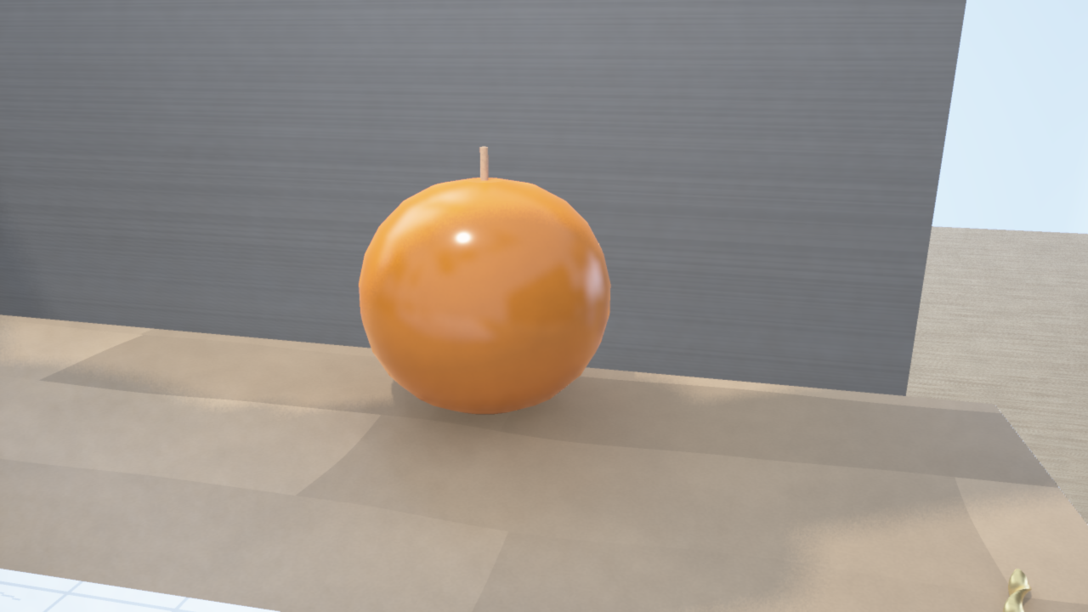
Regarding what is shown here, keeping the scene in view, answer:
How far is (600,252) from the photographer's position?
0.25 metres

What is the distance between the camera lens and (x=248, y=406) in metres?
0.26

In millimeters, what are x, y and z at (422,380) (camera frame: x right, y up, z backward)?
(-36, -22, -233)

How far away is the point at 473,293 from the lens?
219 millimetres

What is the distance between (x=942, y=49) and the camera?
0.39 m

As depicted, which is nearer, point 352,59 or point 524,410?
point 524,410

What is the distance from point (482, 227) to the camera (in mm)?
224

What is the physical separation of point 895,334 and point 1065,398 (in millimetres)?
1944

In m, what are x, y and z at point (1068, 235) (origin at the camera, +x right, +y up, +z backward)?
(2.605, 0.349, -3.928)

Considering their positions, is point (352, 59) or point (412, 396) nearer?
point (412, 396)

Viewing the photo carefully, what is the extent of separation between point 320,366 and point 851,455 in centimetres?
18.8

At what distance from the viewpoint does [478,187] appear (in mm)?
239

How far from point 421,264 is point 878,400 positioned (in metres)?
0.16

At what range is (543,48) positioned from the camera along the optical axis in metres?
0.43

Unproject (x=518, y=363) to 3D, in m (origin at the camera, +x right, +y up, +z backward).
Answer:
(-0.007, -0.016, -0.226)

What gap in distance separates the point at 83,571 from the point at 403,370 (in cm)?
9.3

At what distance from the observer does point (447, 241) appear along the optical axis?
0.22 meters

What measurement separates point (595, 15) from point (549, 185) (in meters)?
0.09

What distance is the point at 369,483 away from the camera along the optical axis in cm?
21.6

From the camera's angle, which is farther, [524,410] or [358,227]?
[358,227]

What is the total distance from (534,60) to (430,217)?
0.23 meters

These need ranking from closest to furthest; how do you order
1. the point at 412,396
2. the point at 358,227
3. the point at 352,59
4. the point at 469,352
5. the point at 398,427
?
the point at 469,352 → the point at 398,427 → the point at 412,396 → the point at 352,59 → the point at 358,227

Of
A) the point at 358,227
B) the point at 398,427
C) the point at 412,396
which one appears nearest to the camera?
the point at 398,427
